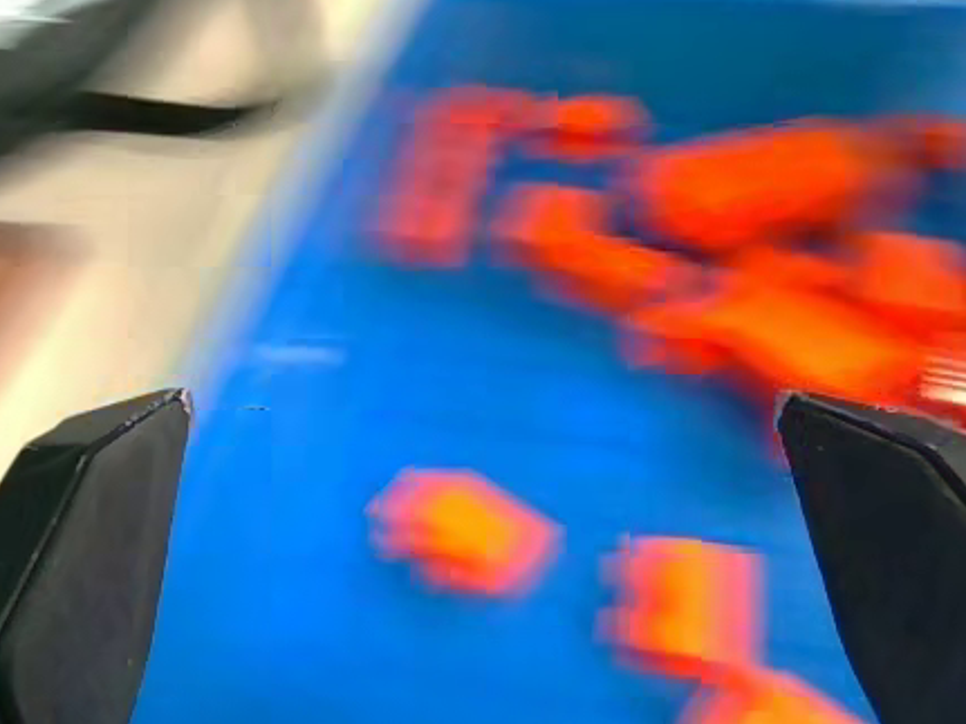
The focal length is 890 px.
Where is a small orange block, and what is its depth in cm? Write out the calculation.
Location: (686, 610)
Opposite edges: (618, 599), (758, 617)
Span in the image = sqrt((758 - 618)^2 + (617 - 599)^2) = 141 px
Actual span: about 3.3 cm
Depth = focal length * actual span / span in the image = 890 * 3.3 / 141 = 20.8 cm
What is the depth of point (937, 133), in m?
0.31
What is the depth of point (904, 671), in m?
0.08
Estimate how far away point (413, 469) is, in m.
0.24
